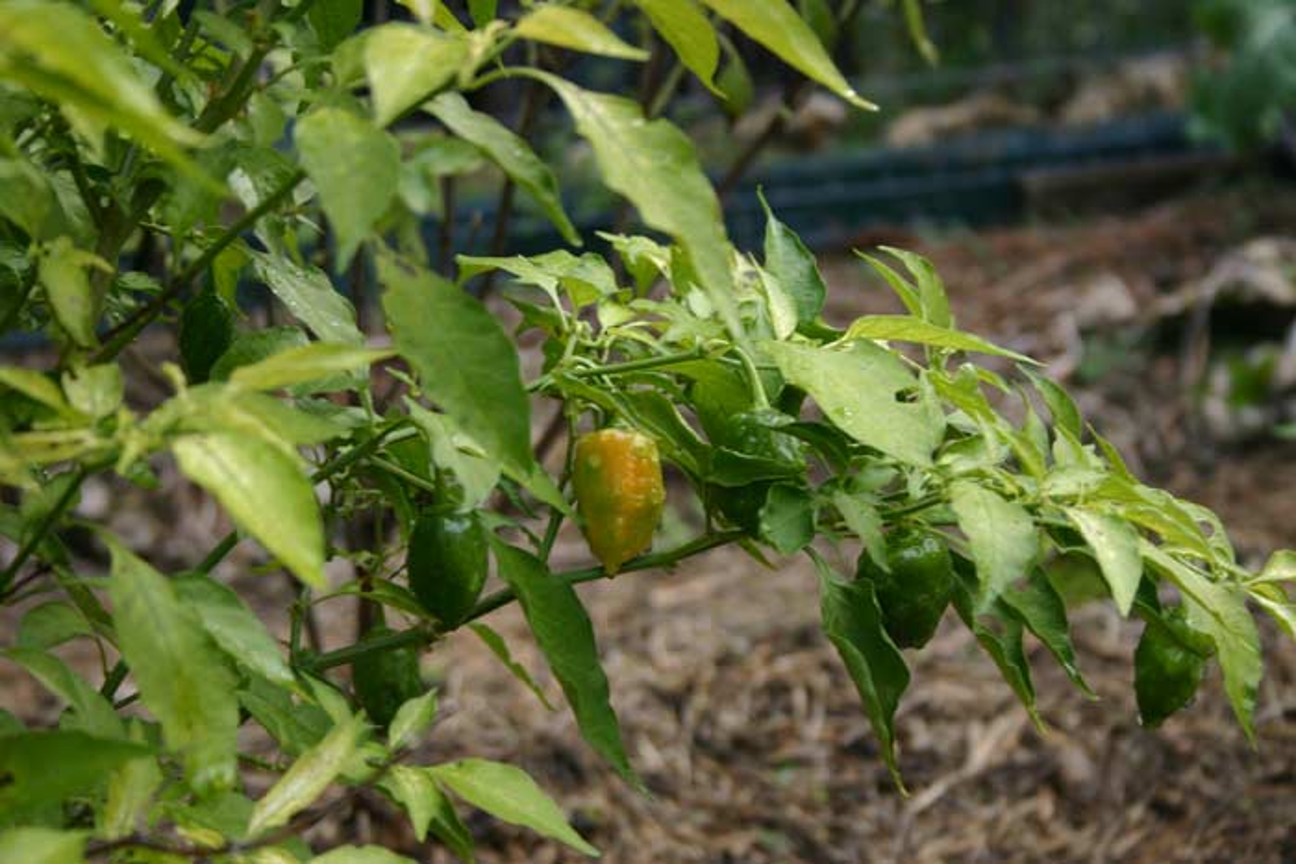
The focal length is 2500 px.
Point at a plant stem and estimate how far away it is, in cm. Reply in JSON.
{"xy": [506, 598], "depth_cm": 80.0}
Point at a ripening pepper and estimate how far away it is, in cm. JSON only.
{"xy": [617, 493], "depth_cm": 75.0}
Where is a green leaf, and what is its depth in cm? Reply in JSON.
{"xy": [658, 184], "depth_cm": 62.4}
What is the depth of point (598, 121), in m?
0.63
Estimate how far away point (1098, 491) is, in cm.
72.6
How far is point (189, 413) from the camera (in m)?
0.61
